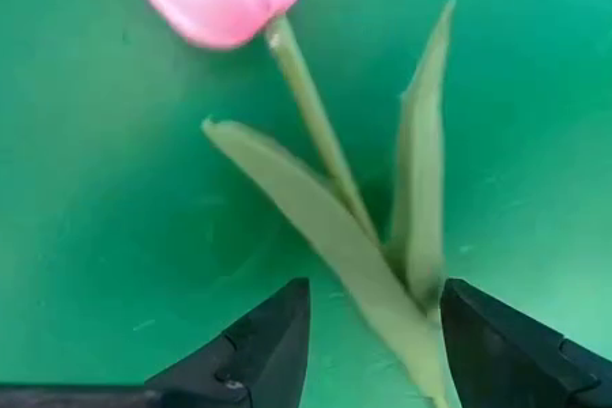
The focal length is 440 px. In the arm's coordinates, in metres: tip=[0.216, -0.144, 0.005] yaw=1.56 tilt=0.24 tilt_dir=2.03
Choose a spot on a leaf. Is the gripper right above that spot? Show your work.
Leaf: pixel (414, 250)
Spot straight below the gripper: (355, 287)
Offset right in the picture: about 0.017 m
Offset up in the picture: about 0.008 m
Picture right, in the arm's axes = (cos(yaw), sin(yaw)) = (cos(1.56), sin(1.56)) = (0.011, 1.000)
Picture up, in the arm's axes = (-sin(yaw), cos(yaw)) = (-1.000, 0.011)
Move = offset right * picture right + offset up * picture up = 0.017 * (0.011, 1.000) + 0.008 * (-1.000, 0.011) = (-0.008, 0.017) m
Goal = tip + move = (0.216, -0.144) + (-0.008, 0.017) = (0.208, -0.127) m
Distance to move = sqrt((-0.008)^2 + 0.017^2) = 0.019 m
Lined up (within 0.02 m)? 0.019 < 0.02, so yes
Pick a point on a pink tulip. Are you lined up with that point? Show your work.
Pink tulip: pixel (216, 6)
Spot straight below the gripper: (355, 287)
Offset right in the picture: about -0.032 m
Offset up in the picture: about 0.066 m
Picture right, in the arm's axes = (cos(yaw), sin(yaw)) = (cos(1.56), sin(1.56)) = (0.011, 1.000)
Picture up, in the arm's axes = (-sin(yaw), cos(yaw)) = (-1.000, 0.011)
Move = offset right * picture right + offset up * picture up = -0.032 * (0.011, 1.000) + 0.066 * (-1.000, 0.011) = (-0.066, -0.031) m
Goal = tip + move = (0.216, -0.144) + (-0.066, -0.031) = (0.150, -0.175) m
Distance to move = sqrt((-0.066)^2 + (-0.031)^2) = 0.073 m
Lined up (within 0.02 m)? 0.073 >= 0.02, so no
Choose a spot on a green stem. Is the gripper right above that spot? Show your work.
Green stem: pixel (280, 33)
Spot straight below the gripper: (355, 287)
Offset right in the picture: about -0.017 m
Offset up in the picture: about 0.063 m
Picture right, in the arm's axes = (cos(yaw), sin(yaw)) = (cos(1.56), sin(1.56)) = (0.011, 1.000)
Picture up, in the arm's axes = (-sin(yaw), cos(yaw)) = (-1.000, 0.011)
Move = offset right * picture right + offset up * picture up = -0.017 * (0.011, 1.000) + 0.063 * (-1.000, 0.011) = (-0.063, -0.016) m
Goal = tip + move = (0.216, -0.144) + (-0.063, -0.016) = (0.153, -0.160) m
Distance to move = sqrt((-0.063)^2 + (-0.016)^2) = 0.065 m
Lined up (within 0.02 m)? 0.065 >= 0.02, so no
